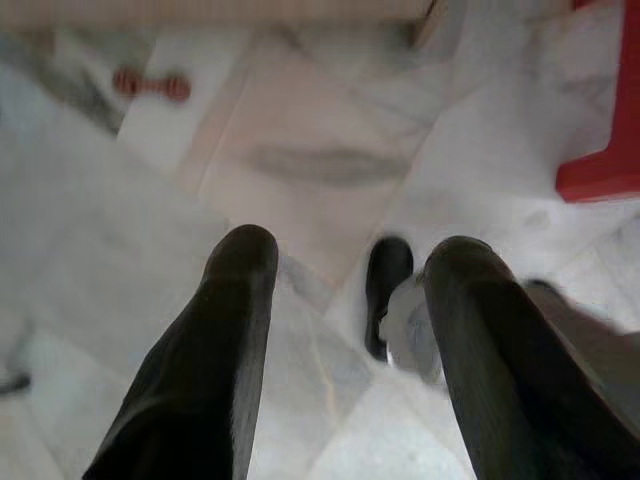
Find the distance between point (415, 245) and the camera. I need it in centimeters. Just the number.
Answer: 64.1
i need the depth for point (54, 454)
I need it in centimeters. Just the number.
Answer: 66.8
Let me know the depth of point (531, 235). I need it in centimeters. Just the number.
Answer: 64.1
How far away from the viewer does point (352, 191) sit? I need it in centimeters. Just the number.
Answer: 63.6
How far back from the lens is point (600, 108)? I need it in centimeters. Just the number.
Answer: 63.3
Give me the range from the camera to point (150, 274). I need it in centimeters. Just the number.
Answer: 64.6
